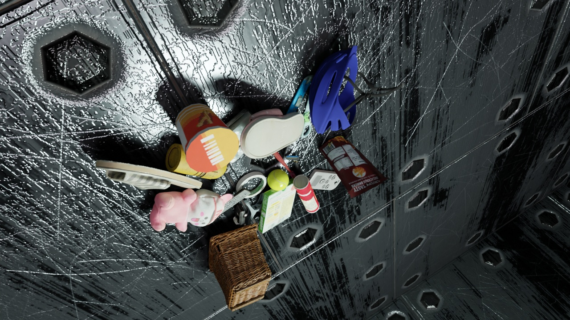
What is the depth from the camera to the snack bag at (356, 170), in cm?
124.4
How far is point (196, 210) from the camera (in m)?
1.070
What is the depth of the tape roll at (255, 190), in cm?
122.7
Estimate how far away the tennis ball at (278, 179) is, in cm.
123.6
